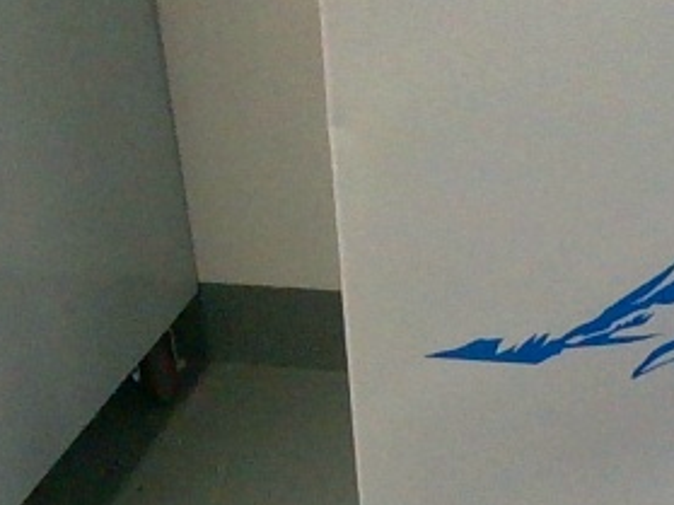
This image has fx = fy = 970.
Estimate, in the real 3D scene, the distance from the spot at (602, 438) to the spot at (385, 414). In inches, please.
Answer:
3.7 inches
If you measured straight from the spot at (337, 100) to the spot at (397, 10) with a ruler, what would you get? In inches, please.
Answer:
1.6 inches
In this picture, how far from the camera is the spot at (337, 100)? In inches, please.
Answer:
14.6 inches
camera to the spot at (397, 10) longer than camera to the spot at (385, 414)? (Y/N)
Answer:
N
